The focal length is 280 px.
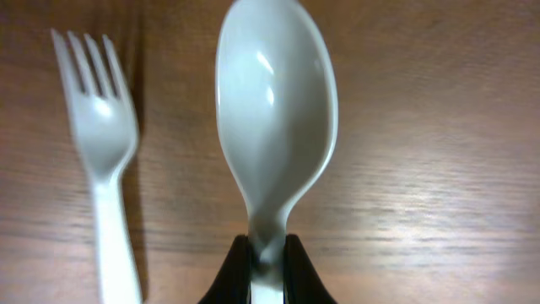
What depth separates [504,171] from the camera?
139mm

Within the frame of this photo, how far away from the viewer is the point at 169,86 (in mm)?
115

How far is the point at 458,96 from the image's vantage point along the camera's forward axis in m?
0.122

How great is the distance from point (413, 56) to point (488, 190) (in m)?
0.087

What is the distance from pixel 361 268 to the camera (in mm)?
162

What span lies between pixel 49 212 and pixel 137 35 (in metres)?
0.102

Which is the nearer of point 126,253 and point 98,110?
point 98,110

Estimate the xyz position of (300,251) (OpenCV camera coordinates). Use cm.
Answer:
(0.9, 2.9, 8.0)

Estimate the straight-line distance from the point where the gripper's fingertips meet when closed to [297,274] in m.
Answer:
0.030

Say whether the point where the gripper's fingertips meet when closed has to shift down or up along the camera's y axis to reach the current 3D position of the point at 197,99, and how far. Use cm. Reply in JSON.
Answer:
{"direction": "up", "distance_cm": 5.7}

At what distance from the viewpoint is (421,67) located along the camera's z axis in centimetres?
11.6

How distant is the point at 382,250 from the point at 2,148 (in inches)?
7.76

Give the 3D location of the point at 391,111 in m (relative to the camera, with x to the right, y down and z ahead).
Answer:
(0.054, -0.019, 0.123)

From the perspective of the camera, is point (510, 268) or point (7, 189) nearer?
point (7, 189)

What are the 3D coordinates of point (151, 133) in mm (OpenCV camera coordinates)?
(-54, -9, 123)

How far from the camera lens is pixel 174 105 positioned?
0.118m

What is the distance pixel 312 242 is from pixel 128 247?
0.100 meters

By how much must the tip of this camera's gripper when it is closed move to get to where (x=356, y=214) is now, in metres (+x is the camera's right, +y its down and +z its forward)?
(0.046, -0.001, 0.051)

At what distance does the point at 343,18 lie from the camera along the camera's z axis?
107mm

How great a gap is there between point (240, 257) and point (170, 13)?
0.092m

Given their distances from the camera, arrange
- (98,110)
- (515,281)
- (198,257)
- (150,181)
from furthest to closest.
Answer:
(515,281) > (198,257) > (150,181) > (98,110)

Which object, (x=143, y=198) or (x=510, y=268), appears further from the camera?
(x=510, y=268)

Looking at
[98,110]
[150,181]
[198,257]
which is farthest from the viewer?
[198,257]

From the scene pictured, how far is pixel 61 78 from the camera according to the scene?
0.111 meters

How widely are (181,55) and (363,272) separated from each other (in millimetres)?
153

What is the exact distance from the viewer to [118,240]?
14.1cm

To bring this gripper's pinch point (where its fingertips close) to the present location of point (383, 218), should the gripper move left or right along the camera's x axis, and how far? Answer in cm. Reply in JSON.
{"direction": "right", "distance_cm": 6.1}
